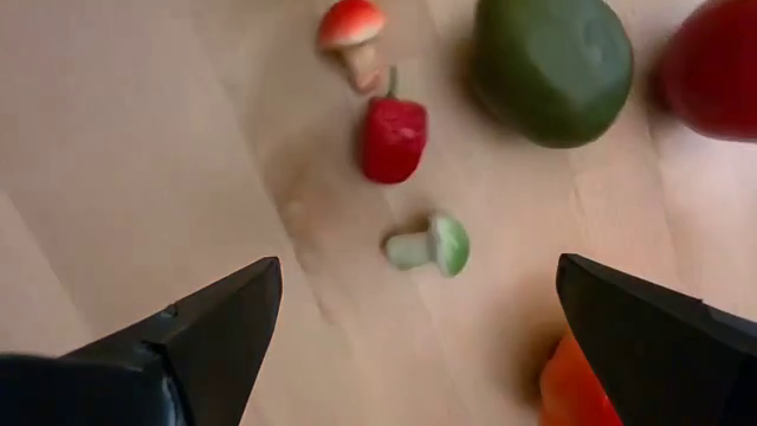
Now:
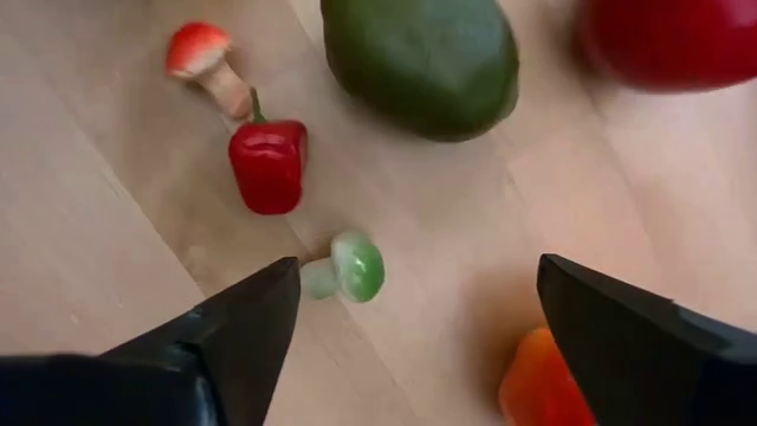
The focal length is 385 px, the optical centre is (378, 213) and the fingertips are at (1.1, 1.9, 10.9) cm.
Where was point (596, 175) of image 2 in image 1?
[643, 200]
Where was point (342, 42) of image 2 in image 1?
[495, 41]
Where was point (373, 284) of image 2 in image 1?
[459, 262]
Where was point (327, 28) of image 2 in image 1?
[478, 27]
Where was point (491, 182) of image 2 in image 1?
[560, 192]
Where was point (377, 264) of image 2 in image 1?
[465, 245]
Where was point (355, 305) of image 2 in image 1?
[430, 281]
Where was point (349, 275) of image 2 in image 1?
[446, 249]
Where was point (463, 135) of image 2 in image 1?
[570, 142]
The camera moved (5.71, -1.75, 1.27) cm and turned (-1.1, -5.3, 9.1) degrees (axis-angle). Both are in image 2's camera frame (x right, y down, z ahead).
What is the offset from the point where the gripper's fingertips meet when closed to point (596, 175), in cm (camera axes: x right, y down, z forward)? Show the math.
In image 1: (643, 200)
Lens distortion: small
With the camera's turn undone = (643, 200) rotated by (1.1, 5.3, -9.1) degrees = (693, 144)
Parallax in x = 693 - 596 = 97 px
Pixels from centre = 693 - 378 = 315 px
Depth = (focal length * move right - pixels from centre * move ahead) / parallax = (385 * 5.71 - 315 * 1.27) / 97 = (2198.35 - 400.05) / 97 = 1798.3 / 97 = 18.5 cm
Right of the camera ≈ 10.6 cm
Down from the camera ≈ -1.8 cm
From the fingertips = (right, down, depth) - fingertips = (10.6, -1.8, 18.5) - (1.1, 1.9, 10.9) = (9.5, -3.7, 7.6) cm
Between the fingers? no
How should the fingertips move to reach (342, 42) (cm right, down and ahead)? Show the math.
In image 1: (495, 41)
Lens distortion: small
With the camera's turn undone = (495, 41) rotated by (1.1, 5.3, -9.1) degrees = (505, 7)
Parallax in x = 505 - 342 = 163 px
Pixels from centre = 505 - 378 = 127 px
Depth = (focal length * move right - pixels from centre * move ahead) / parallax = (385 * 5.71 - 127 * 1.27) / 163 = (2198.35 - 161.29) / 163 = 2037.06 / 163 = 12.5 cm
Right of the camera = (x - centre x) * depth / focal length = (342 - 378) * 12.5 / 385 = -1.2 cm
Down from the camera = (y - centre y) * depth / focal length = (42 - 213) * 12.5 / 385 = -5.6 cm
From the fingertips = (right, down, depth) - fingertips = (-1.2, -5.6, 12.5) - (1.1, 1.9, 10.9) = (-2.3, -7.5, 1.6) cm
Between the fingers? no
